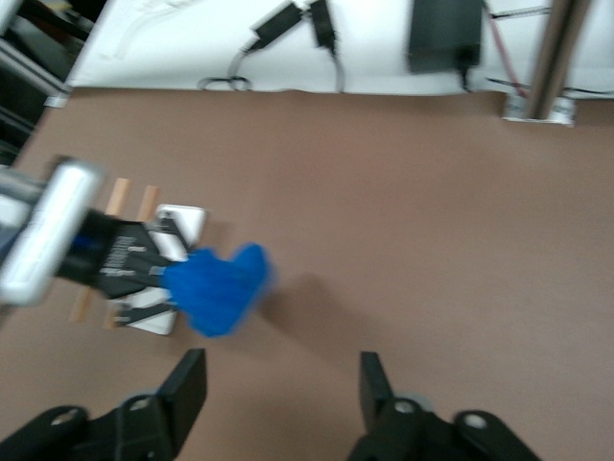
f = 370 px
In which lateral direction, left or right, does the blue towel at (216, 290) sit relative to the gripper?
left
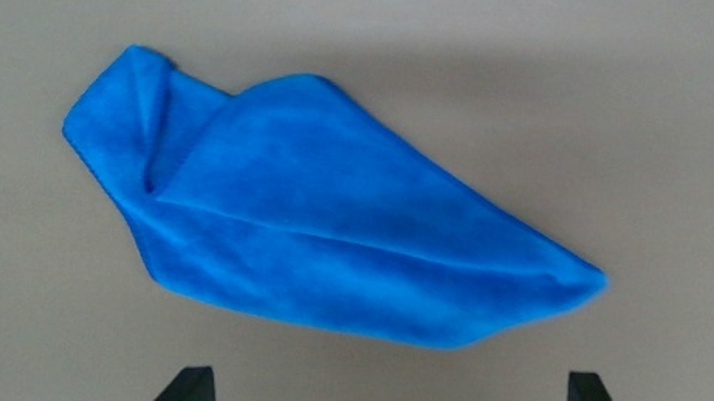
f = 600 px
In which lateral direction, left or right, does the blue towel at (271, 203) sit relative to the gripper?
left
